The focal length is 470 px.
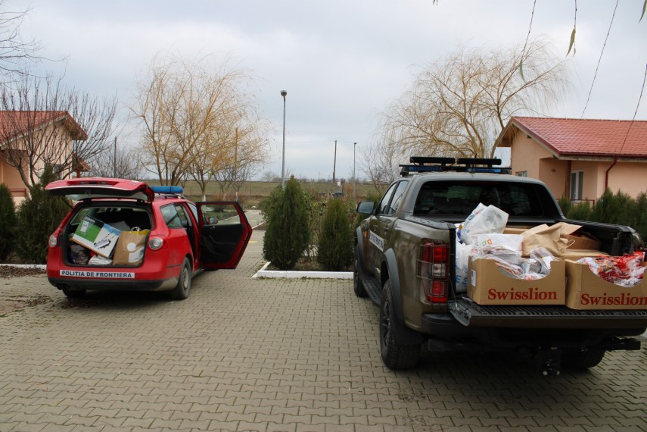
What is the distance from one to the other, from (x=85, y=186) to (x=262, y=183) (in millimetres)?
58764

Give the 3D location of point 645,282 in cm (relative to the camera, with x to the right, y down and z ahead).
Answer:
(233, 48, 342)

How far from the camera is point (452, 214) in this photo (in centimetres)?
522

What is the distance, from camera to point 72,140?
476 inches

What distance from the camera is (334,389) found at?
4.21m

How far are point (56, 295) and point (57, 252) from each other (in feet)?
4.13

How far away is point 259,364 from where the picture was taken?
4773mm

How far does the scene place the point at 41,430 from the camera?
3.38 meters

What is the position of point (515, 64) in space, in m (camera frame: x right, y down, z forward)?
(7.76, -6.13, 19.16)

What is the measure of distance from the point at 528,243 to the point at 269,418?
8.02ft

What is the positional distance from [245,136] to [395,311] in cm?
1818

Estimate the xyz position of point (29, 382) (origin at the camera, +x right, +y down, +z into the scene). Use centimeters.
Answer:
(-263, 148, 423)

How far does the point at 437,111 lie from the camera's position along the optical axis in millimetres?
20281

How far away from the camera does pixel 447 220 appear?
5008 millimetres

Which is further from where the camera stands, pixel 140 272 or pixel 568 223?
pixel 140 272

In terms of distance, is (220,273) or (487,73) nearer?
(220,273)

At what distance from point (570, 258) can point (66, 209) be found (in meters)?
9.75

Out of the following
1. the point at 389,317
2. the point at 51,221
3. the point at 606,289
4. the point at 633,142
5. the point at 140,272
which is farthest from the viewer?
the point at 633,142

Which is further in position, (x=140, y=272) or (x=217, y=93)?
(x=217, y=93)

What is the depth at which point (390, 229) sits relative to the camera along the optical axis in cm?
499

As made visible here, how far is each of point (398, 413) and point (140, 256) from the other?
4.45 meters

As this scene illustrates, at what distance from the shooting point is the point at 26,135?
1064cm

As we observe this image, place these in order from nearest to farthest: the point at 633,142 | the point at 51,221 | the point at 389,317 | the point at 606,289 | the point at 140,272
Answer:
the point at 606,289, the point at 389,317, the point at 140,272, the point at 51,221, the point at 633,142
